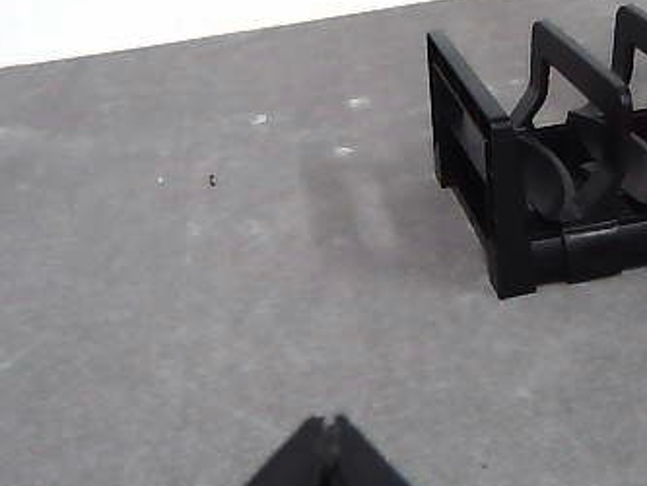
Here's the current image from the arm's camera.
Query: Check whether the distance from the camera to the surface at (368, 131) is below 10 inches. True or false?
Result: False.
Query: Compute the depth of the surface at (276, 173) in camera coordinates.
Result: 19.7 inches.
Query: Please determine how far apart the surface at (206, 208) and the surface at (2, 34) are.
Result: 14.4 inches.
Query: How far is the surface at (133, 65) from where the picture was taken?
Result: 27.9 inches.
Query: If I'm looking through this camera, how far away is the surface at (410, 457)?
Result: 11.6 inches.
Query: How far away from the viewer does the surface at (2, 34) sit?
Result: 29.1 inches.
